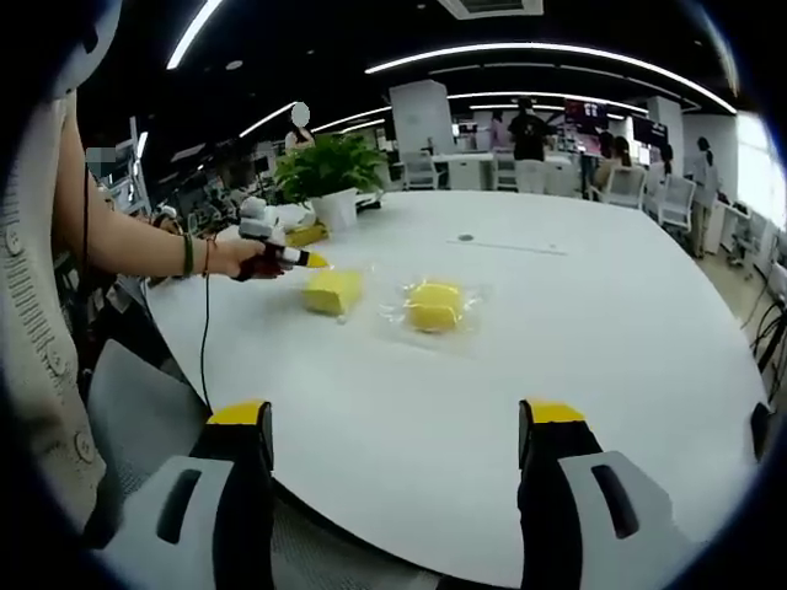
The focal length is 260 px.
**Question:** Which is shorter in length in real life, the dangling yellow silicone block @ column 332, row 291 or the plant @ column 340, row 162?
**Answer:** the dangling yellow silicone block

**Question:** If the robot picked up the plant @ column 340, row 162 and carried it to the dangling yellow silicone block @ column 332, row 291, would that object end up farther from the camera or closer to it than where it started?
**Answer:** closer

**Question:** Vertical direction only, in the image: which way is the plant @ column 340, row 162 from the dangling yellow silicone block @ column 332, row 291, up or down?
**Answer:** up

